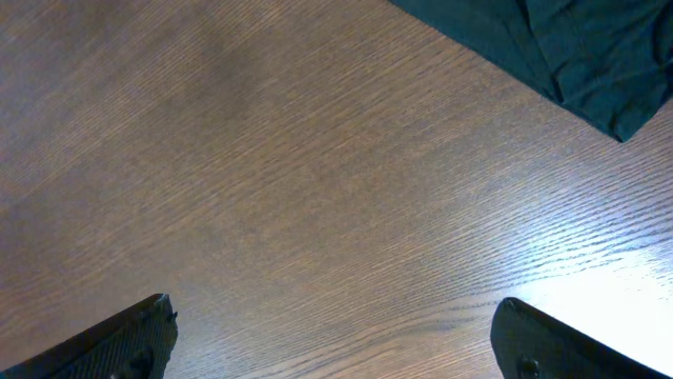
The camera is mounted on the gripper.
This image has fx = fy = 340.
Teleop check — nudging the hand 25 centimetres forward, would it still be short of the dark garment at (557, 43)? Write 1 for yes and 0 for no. 0
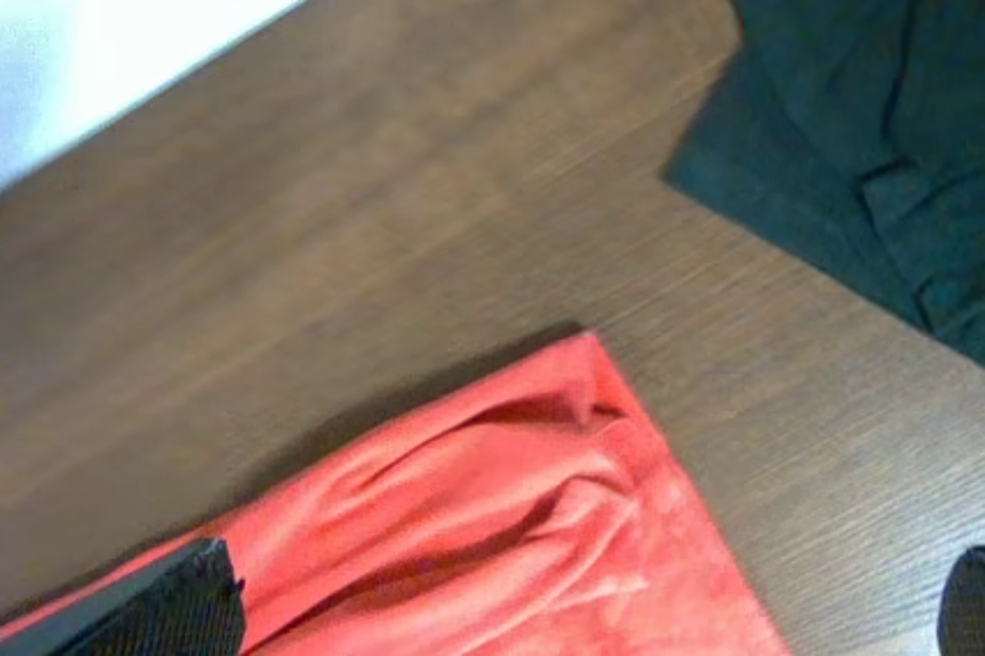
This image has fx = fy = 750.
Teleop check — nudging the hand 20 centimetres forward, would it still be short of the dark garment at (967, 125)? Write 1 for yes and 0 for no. 1
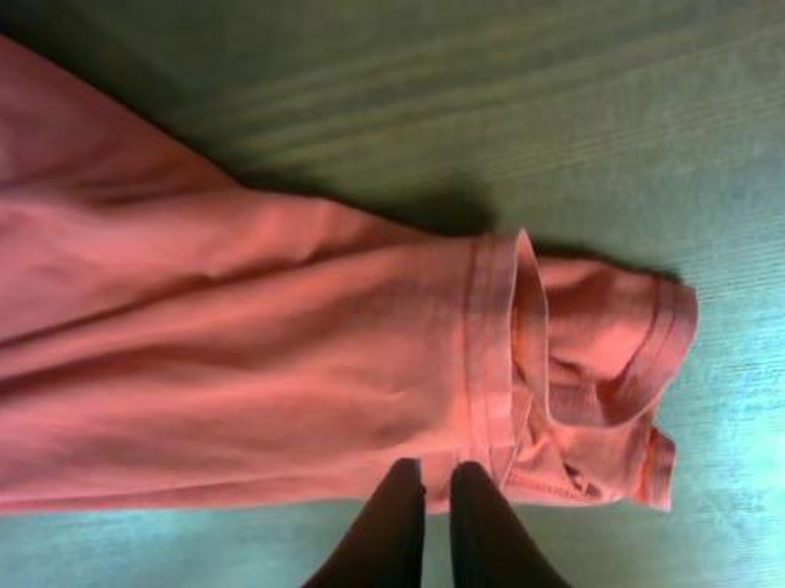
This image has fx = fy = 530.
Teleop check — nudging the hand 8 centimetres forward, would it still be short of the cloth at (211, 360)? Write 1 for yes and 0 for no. 1
